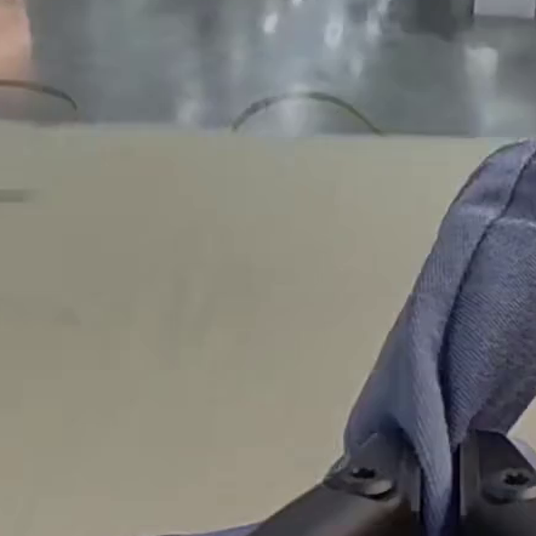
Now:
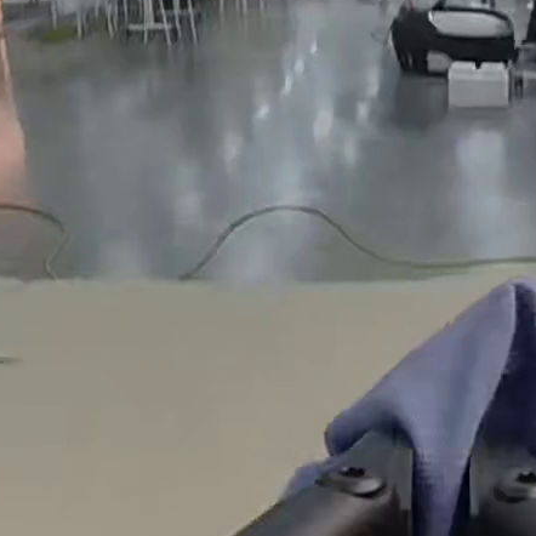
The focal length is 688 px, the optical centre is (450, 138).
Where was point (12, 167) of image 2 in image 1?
[18, 54]
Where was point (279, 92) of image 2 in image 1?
out of view
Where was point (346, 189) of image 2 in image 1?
[367, 86]
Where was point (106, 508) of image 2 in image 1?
[129, 347]
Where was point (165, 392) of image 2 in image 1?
[200, 229]
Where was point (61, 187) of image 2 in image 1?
[68, 71]
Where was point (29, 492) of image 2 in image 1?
[38, 329]
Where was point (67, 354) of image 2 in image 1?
[88, 191]
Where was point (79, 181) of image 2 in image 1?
[91, 65]
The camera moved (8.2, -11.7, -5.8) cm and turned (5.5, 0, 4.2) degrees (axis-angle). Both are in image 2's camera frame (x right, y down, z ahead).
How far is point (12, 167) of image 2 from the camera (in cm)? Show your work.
In image 1: (18, 54)
Lens distortion: too large to triangulate
Estimated depth ≈ 268.3 cm
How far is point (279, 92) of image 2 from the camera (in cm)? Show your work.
In image 1: out of view, so can't triangulate
Estimated depth ≈ 370.3 cm
